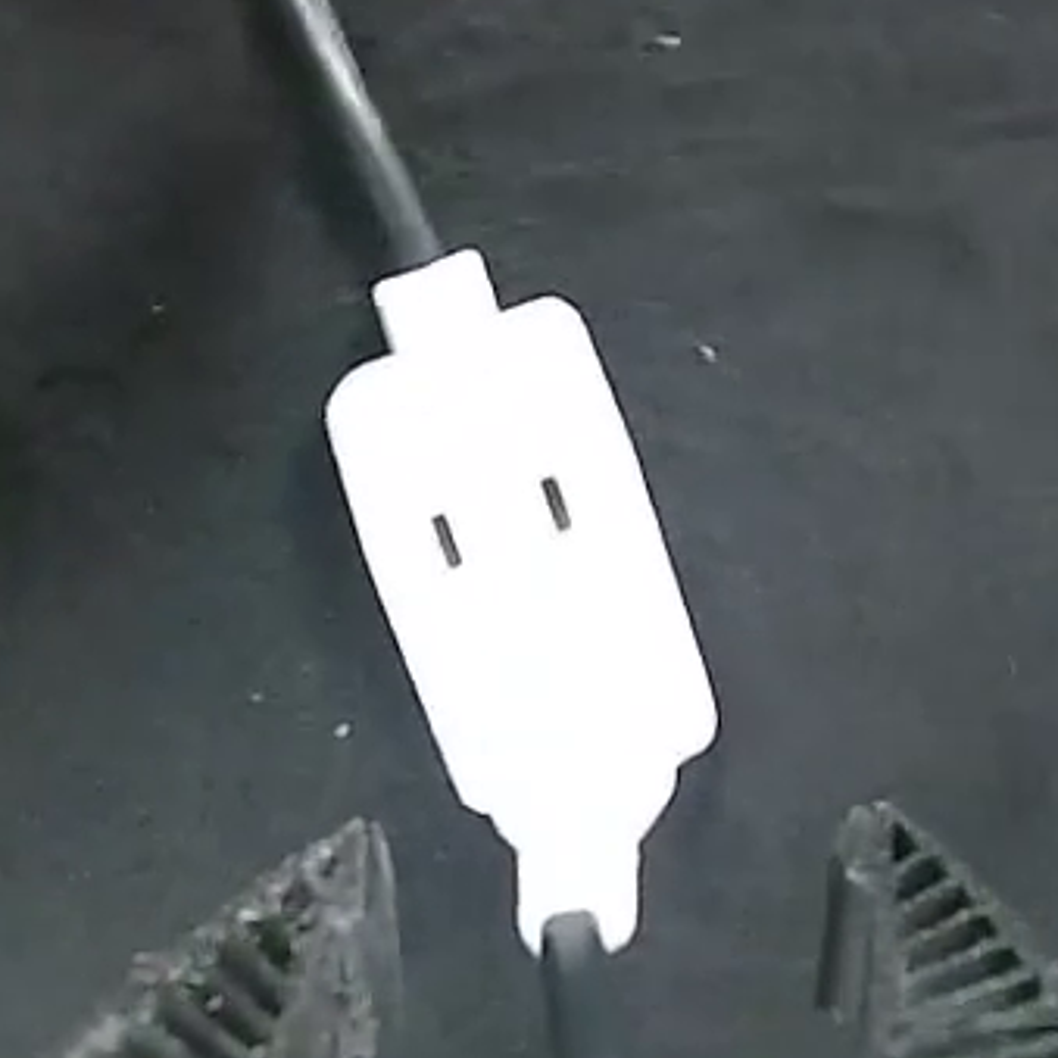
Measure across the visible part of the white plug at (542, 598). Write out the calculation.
Actual size ≈ 2.9 cm
Opposite edges: (401, 649), (666, 554)
Size in the image = √((666 − 401)² + (649 − 554)²) = 282 px
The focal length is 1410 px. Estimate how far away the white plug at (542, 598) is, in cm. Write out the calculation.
Depth = focal length × actual size / size in the image = 1410 × 2.9 / 282 = 14.5 cm
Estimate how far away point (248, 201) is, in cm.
15.0
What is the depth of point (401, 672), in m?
0.17
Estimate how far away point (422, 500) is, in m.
0.14
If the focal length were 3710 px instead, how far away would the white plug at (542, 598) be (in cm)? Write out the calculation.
Depth = focal length × actual size / size in the image = 3710 × 2.9 / 282 = 38.2 cm
